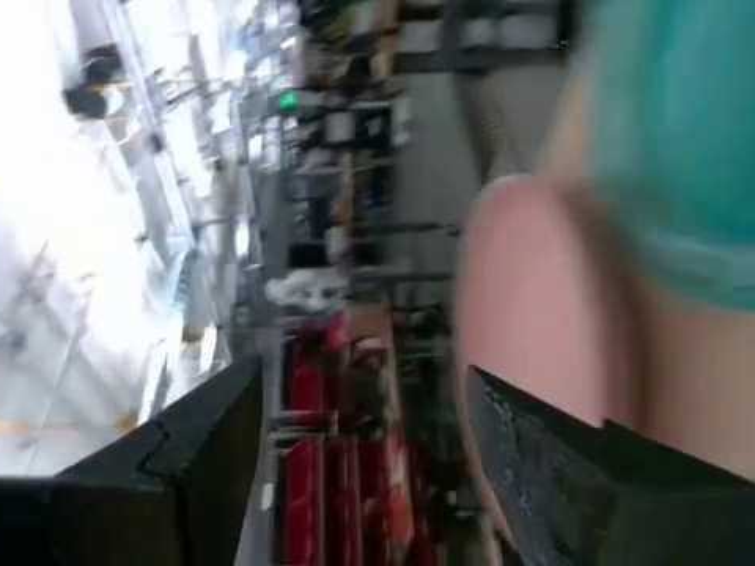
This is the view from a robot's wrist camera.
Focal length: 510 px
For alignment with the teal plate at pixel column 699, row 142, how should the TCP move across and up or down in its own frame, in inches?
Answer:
The in-plane displacement from the gripper axis to the teal plate at pixel column 699, row 142 amounts to 4.6 in right and 1.6 in up.
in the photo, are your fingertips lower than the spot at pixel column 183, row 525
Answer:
No.
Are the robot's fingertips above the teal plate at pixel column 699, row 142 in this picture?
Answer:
No.
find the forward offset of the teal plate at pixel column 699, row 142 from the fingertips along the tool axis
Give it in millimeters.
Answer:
Around 77 mm to go.
